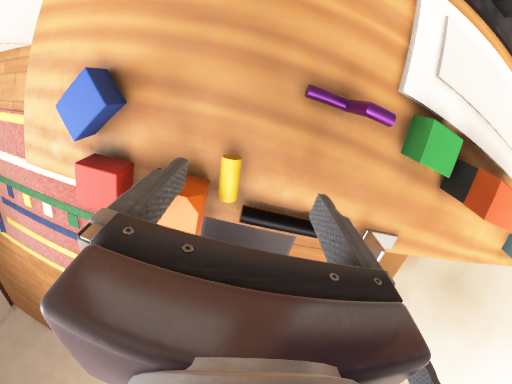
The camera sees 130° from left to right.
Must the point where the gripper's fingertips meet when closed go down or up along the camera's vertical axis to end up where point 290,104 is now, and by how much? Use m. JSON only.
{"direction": "up", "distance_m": 0.082}

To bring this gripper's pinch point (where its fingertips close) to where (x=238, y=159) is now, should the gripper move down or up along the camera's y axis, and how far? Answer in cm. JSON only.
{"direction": "up", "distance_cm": 2.8}

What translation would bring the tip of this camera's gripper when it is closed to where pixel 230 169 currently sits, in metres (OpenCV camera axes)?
(-0.021, -0.019, 0.026)

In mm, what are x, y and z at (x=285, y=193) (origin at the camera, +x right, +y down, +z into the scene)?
(32, 2, 243)

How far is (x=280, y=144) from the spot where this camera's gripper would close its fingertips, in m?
0.06

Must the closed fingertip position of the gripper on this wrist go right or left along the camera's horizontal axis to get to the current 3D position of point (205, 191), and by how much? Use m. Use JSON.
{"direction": "left", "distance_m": 0.045}

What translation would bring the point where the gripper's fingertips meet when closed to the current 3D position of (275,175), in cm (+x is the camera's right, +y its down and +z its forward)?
(2.4, -1.5, 4.9)

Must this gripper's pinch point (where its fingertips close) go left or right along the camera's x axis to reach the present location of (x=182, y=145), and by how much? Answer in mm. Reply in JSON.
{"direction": "left", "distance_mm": 72}

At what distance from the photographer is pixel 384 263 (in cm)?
103.7

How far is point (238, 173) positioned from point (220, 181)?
2.0 cm

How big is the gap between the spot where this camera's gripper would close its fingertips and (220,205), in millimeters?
74

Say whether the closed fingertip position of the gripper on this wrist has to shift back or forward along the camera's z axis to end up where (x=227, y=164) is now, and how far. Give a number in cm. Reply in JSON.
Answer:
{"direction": "forward", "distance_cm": 2.4}

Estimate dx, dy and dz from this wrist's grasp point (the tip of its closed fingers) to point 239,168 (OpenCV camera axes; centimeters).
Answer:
(-1.2, -2.0, 3.1)

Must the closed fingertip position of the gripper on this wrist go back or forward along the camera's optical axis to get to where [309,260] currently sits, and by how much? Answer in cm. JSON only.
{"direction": "back", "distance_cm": 10.8}

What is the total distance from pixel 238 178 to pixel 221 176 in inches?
0.67

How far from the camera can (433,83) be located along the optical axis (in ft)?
0.59

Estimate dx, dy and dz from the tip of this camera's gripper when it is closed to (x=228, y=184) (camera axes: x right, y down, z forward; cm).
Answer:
(-2.3, -0.5, 3.2)

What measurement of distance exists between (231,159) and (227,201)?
44 millimetres

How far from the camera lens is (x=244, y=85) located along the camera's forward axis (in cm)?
19.7

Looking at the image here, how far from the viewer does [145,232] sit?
0.07 meters
